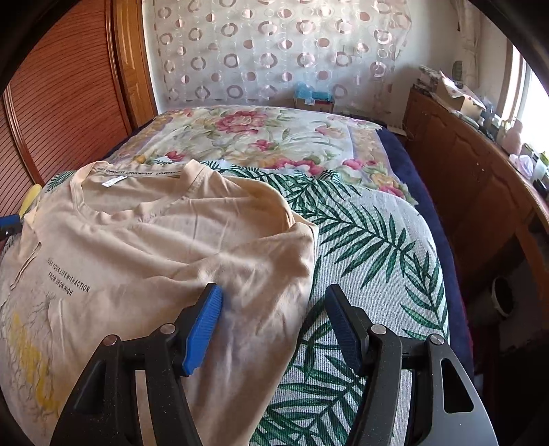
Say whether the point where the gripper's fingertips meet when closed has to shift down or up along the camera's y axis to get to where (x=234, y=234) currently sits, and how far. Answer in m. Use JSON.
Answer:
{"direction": "up", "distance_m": 0.038}

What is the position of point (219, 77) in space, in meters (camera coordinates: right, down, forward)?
(-0.467, -1.377, 1.468)

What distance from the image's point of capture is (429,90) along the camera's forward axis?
102.1cm

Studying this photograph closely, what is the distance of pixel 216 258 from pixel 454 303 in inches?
20.95

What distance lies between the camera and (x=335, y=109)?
1492 mm

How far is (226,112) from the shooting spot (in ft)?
3.45

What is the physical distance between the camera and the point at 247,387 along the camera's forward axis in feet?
0.30

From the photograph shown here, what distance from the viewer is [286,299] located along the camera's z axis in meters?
0.12

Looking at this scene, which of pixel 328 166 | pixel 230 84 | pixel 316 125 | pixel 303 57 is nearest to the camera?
pixel 328 166

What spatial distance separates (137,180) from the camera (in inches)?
8.41

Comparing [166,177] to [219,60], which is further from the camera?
[219,60]

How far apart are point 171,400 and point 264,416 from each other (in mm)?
67

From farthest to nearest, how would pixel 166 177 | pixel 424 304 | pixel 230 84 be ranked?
pixel 230 84
pixel 166 177
pixel 424 304

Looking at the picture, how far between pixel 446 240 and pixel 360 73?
5.046ft

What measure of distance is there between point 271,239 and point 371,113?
1.91 metres

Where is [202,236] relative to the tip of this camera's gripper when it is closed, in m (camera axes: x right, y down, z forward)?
(-0.054, -0.037, 0.027)

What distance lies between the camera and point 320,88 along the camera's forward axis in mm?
1447

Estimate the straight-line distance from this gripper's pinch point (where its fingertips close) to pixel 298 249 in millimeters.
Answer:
32

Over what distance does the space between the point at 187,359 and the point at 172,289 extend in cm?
6.7

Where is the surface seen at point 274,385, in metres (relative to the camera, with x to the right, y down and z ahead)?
(0.001, 0.076, 0.093)

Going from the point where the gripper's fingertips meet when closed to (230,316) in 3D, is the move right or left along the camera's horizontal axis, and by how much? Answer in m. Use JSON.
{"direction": "left", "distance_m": 0.025}

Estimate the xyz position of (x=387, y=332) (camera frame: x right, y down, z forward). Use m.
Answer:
(0.045, 0.038, 0.072)

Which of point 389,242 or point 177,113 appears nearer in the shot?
point 389,242

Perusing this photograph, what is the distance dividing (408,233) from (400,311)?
0.07 meters

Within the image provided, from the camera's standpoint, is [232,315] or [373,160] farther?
[373,160]

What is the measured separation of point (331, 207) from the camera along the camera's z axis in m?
0.18

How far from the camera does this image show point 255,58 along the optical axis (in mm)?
1319
